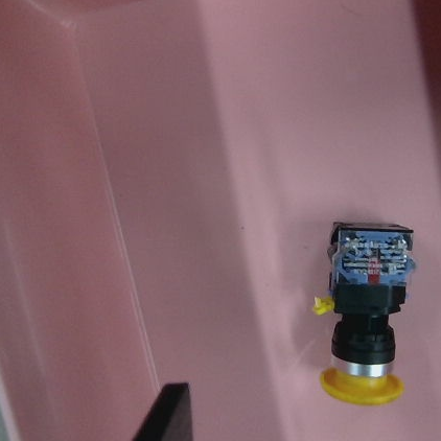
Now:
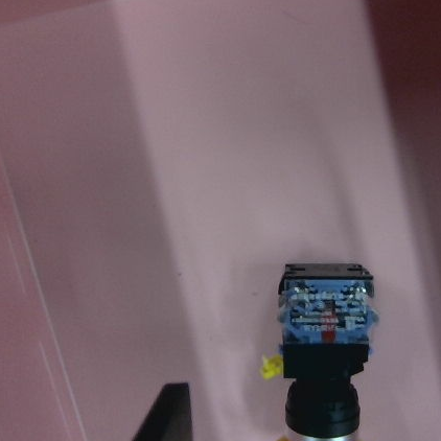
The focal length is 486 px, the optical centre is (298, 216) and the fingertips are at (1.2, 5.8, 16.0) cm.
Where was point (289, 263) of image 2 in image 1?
[337, 221]
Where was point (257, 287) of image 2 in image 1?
[308, 242]
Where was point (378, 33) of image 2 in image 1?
[422, 26]
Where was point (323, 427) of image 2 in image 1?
[365, 355]
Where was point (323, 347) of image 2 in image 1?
[369, 287]
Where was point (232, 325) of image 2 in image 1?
[285, 273]
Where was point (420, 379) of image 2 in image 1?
out of view
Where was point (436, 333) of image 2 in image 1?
out of view
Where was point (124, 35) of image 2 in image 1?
[206, 21]
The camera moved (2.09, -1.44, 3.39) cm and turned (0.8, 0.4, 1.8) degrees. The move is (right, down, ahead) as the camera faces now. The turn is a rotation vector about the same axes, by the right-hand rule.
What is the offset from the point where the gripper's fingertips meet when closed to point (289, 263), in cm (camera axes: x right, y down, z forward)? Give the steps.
Same point in image 1: (337, 221)
Lens distortion: small
With the camera's turn undone = (337, 221) rotated by (-0.8, -0.4, -1.8) degrees = (334, 227)
Parallax in x = 334 − 289 = 45 px
Pixels from centre = 334 − 298 = 36 px
Depth = (focal length × move right − pixels from centre × move ahead) / parallax = (486 × 2.09 − 36 × 3.39) / 45 = (1015.74 − 122.04) / 45 = 893.7 / 45 = 19.9 cm
Right of the camera = (x − centre x) × depth / focal length = (289 − 298) × 19.9 / 486 = -0.4 cm
Down from the camera = (y − centre y) × depth / focal length = (263 − 216) × 19.9 / 486 = 1.9 cm
From the fingertips = (right, down, depth) − fingertips = (-0.4, 1.9, 19.9) − (1.2, 5.8, 16.0) = (-1.6, -3.9, 3.9) cm
If I closed now, would that point be between the fingertips? no
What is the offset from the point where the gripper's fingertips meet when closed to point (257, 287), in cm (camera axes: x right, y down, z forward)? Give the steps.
Same point in image 1: (308, 242)
Lens distortion: small
With the camera's turn undone = (308, 242) rotated by (-0.8, -0.4, -1.8) degrees = (306, 249)
Parallax in x = 306 − 257 = 49 px
Pixels from centre = 306 − 298 = 8 px
Depth = (focal length × move right − pixels from centre × move ahead) / parallax = (486 × 2.09 − 8 × 3.39) / 49 = (1015.74 − 27.12) / 49 = 988.62 / 49 = 20.2 cm
Right of the camera = (x − centre x) × depth / focal length = (257 − 298) × 20.2 / 486 = -1.7 cm
Down from the camera = (y − centre y) × depth / focal length = (287 − 216) × 20.2 / 486 = 3.0 cm
From the fingertips = (right, down, depth) − fingertips = (-1.7, 3.0, 20.2) − (1.2, 5.8, 16.0) = (-2.9, -2.8, 4.2) cm
If I closed now, would that point be between the fingertips? no
